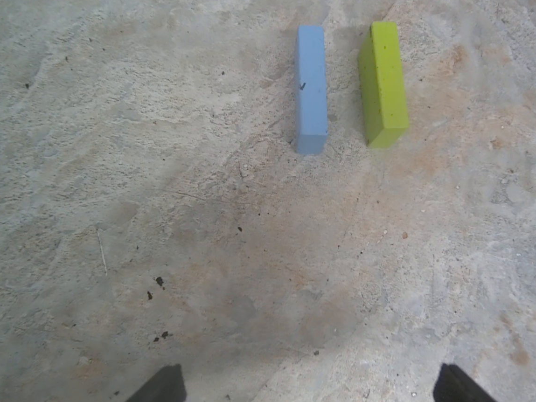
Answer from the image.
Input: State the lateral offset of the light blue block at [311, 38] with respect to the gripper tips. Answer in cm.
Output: Right 0.3 cm
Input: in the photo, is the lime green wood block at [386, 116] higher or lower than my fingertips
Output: Higher
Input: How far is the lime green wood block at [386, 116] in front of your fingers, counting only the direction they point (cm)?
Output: 10.9 cm
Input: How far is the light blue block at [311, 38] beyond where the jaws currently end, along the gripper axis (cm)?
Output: 13.1 cm
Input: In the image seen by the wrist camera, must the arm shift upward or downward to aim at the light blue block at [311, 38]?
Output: Up
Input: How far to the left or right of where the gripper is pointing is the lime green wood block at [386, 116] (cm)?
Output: Right 4.3 cm
